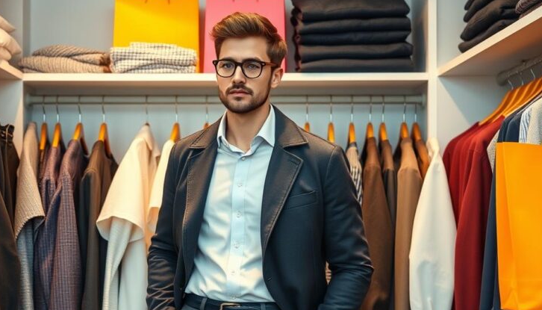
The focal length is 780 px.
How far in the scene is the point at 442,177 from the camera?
2.93 meters

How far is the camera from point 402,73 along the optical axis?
10.7ft

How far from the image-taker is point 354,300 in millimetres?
2152

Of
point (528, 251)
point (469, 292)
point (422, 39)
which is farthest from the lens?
point (422, 39)

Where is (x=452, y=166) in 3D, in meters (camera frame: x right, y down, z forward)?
(0.69, 0.04, 2.97)

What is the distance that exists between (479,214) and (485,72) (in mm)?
782

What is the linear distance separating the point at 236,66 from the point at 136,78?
45.0 inches

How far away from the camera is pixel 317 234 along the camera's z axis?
220cm

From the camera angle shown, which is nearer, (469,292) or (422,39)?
(469,292)

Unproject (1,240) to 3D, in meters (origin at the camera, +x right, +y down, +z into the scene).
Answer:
(-0.89, 0.28, 2.54)

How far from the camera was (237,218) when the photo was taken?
2168 mm

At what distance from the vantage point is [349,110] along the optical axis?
3.65m

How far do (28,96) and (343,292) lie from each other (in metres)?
1.96

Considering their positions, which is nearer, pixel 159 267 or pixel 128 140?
pixel 159 267

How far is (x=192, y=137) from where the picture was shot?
7.85 feet

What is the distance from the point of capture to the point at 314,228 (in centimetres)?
218

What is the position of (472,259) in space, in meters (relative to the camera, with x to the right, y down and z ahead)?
(0.68, 0.36, 2.67)

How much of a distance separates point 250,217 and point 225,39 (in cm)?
51

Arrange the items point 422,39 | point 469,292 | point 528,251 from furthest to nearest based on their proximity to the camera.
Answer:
point 422,39, point 469,292, point 528,251

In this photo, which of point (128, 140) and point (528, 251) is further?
point (128, 140)

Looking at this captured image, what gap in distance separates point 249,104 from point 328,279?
3.67ft

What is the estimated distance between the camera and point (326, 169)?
2.20m

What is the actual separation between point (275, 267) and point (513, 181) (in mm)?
674
